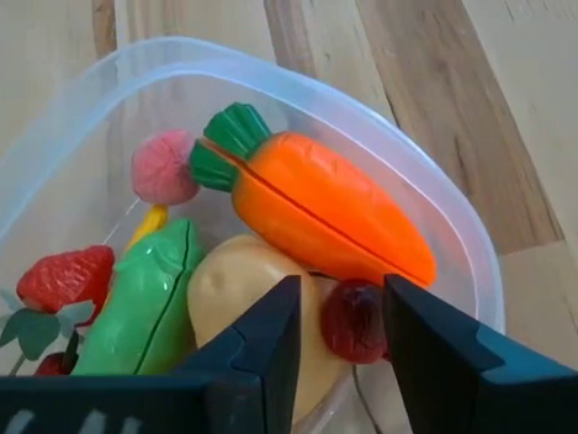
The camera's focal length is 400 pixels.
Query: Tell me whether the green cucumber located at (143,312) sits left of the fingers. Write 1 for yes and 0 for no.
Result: 1
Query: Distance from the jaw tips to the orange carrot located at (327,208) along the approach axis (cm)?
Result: 1.1 centimetres
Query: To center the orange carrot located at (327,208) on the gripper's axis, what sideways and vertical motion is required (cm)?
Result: left by 0.5 centimetres; up by 2.0 centimetres
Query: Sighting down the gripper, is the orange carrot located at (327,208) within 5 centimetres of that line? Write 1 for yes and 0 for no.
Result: 1
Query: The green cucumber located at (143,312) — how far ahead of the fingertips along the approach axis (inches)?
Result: 0.2 inches
